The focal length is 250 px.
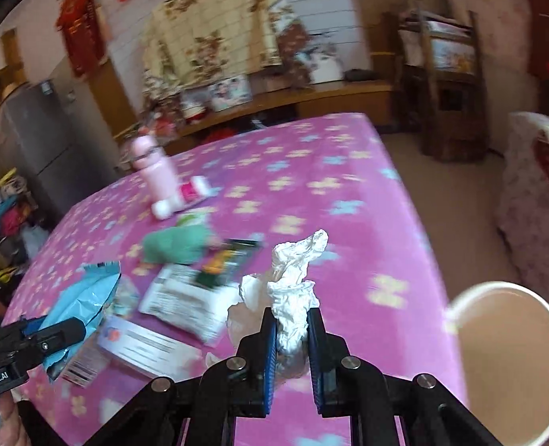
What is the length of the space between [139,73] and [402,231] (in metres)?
2.03

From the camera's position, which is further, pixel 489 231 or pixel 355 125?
pixel 489 231

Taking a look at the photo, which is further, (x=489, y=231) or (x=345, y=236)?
(x=489, y=231)

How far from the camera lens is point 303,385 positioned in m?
0.17

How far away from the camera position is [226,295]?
10.14 inches

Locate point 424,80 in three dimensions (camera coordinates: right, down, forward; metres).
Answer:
(0.741, -0.766, 0.928)

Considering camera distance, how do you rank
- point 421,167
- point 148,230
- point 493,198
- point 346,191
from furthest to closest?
point 421,167, point 493,198, point 148,230, point 346,191

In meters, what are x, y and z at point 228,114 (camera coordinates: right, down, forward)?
(-0.281, -0.661, 1.371)

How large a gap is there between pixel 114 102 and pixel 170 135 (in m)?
0.83

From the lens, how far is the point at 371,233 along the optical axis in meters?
0.29

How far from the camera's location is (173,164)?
753 millimetres

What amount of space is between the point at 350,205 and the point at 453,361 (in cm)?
24.4

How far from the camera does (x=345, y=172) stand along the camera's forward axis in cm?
41.2

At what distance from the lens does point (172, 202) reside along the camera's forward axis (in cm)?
44.9

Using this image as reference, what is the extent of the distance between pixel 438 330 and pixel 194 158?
2.446ft

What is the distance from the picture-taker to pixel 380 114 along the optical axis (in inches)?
49.22

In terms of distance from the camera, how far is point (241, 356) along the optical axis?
0.08 meters

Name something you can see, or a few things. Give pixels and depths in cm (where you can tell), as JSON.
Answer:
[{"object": "crumpled white tissue", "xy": [292, 282], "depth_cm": 11.7}, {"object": "round white-rimmed bin", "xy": [523, 373]}, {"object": "patterned chair", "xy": [539, 210]}, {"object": "cabinet", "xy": [304, 95], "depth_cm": 125.3}, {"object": "dark wrapper", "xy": [229, 262], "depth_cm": 27.3}]
